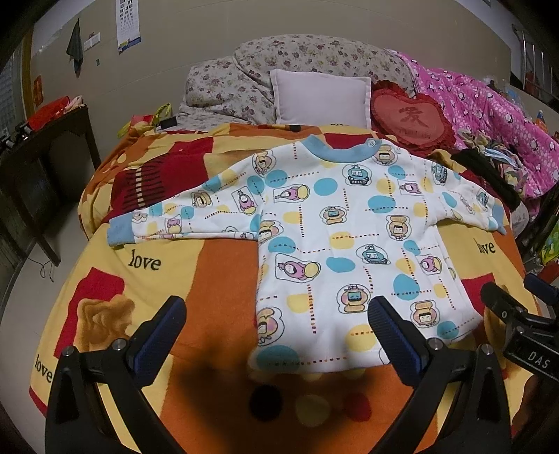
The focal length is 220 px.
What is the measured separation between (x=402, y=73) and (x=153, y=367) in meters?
1.173

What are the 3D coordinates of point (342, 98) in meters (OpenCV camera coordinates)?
(0.240, -0.504, 0.651)

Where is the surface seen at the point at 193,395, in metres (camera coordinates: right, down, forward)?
(-0.072, 0.136, 0.134)

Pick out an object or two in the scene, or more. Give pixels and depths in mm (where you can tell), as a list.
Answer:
- dark table (38, 154)
- small white long-sleeved shirt (349, 241): 239 mm
- white pillow (321, 94): 644 mm

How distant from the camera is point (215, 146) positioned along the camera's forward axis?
15.83 inches

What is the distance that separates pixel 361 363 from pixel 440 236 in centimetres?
21.5

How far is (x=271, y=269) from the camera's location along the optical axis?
0.630ft

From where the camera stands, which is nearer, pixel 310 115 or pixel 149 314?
pixel 149 314

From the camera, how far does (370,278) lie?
0.627 feet

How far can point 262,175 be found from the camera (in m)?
0.284

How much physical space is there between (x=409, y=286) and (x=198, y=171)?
0.320m

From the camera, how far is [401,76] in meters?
0.657

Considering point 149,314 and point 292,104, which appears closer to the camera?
point 149,314

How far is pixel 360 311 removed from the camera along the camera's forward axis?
0.173m

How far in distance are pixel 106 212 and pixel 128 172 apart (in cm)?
13.2

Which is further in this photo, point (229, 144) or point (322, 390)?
point (229, 144)

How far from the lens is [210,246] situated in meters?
0.254

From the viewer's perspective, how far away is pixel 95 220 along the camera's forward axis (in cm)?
36.8
